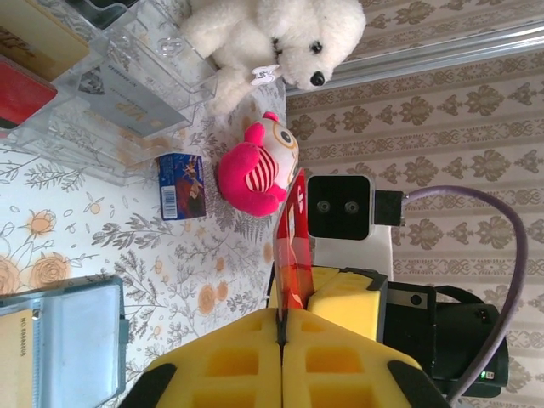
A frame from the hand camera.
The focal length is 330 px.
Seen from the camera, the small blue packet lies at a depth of 36.4 cm.
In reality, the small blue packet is 5.3 cm wide.
